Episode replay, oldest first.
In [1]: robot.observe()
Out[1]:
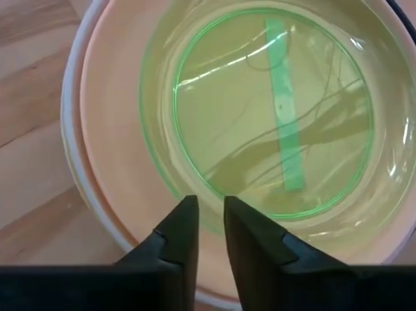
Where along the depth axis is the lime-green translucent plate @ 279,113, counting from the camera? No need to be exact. ~17 cm
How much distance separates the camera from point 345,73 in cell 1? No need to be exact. ~17 cm
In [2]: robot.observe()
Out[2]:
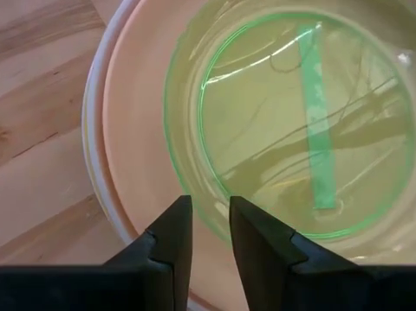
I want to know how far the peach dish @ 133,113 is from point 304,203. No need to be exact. ~10 cm
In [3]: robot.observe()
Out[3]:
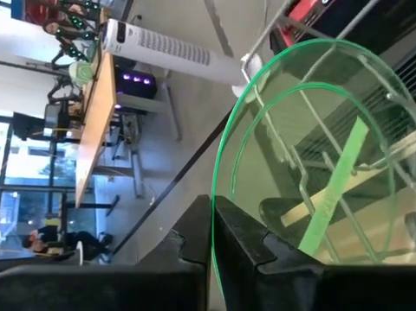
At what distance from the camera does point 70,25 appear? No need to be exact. ~301 cm
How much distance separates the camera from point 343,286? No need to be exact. ~4 cm
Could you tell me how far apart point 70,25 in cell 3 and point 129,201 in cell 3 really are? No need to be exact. ~223 cm
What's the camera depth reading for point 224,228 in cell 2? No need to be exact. ~14 cm
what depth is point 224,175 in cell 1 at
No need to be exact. ~16 cm
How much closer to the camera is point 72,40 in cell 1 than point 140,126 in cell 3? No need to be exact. 339 cm
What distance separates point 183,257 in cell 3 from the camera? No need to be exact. ~6 cm
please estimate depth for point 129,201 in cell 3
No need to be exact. ~369 cm
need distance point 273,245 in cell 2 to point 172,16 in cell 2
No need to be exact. ~11 cm
